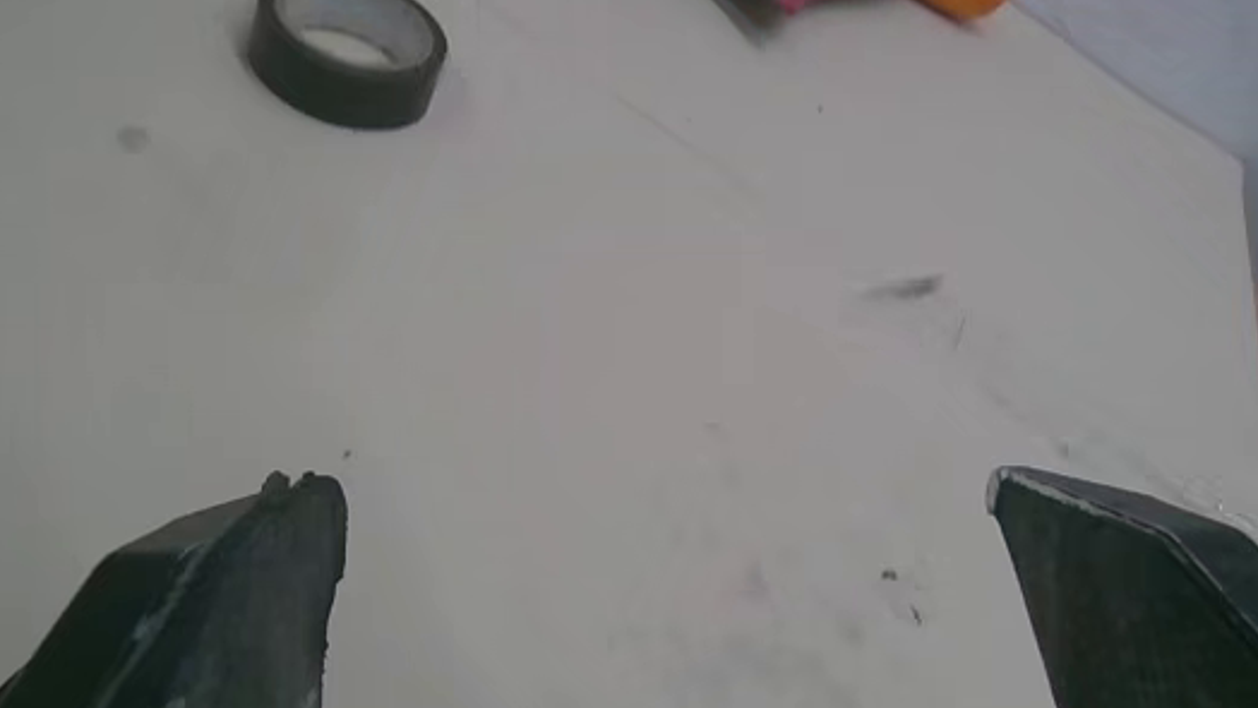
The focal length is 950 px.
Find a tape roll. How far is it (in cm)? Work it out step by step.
Pixel: (349, 49)
Edge pixels: (255, 17), (437, 78)
Apparent span = sqrt((437 - 255)^2 + (78 - 17)^2) = 192 px
Physical span: about 4.9 cm
Distance = focal length * physical span / apparent span = 950 * 4.9 / 192 = 24.2 cm
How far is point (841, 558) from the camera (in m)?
0.225
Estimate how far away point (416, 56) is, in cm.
27.0
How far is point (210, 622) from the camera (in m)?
0.067
